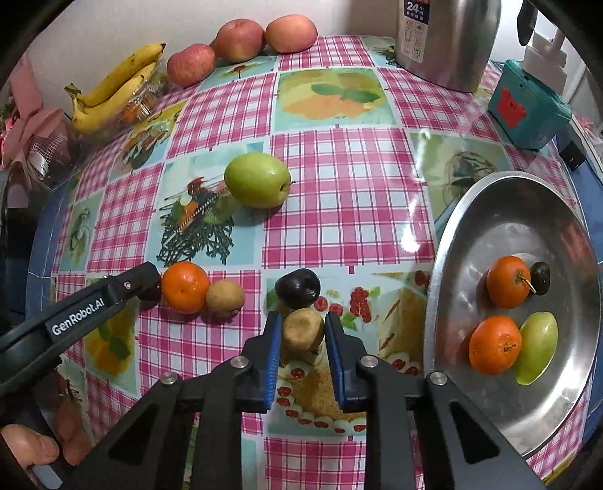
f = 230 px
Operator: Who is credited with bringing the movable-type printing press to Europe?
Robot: Johannes Gutenberg is credited with introducing it in the 15th century.
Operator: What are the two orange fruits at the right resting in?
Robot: Bowl
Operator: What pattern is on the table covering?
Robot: It has pink and white checks alternating with pictures of fruit and food.
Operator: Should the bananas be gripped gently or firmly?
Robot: Gently
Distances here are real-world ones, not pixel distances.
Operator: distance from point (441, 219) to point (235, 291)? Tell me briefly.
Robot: Roughly 15.1 cm in a straight line.
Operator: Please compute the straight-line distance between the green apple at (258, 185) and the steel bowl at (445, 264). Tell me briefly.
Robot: Just about 12.0 cm.
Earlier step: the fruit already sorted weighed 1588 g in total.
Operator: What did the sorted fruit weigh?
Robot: 1588 g
